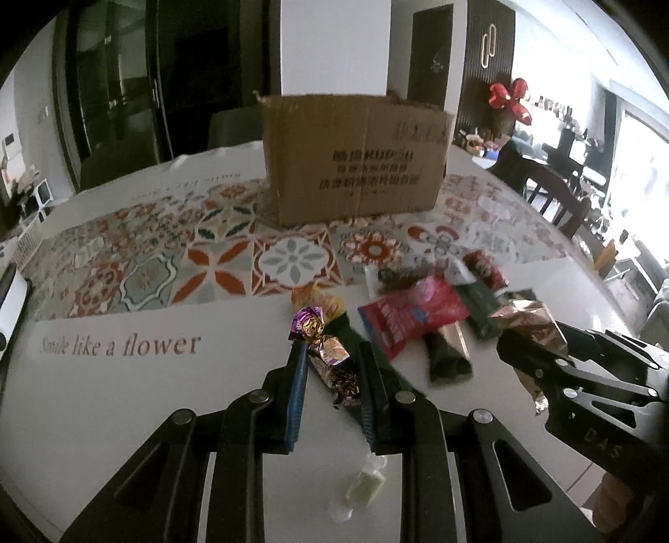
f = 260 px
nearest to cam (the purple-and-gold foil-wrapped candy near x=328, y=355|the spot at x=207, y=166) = The purple-and-gold foil-wrapped candy near x=328, y=355.
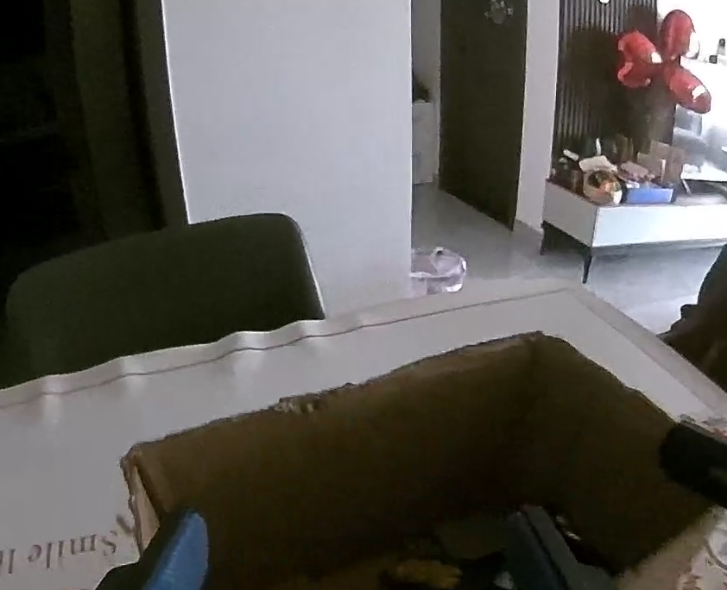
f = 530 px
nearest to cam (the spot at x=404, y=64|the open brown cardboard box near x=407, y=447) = The open brown cardboard box near x=407, y=447.
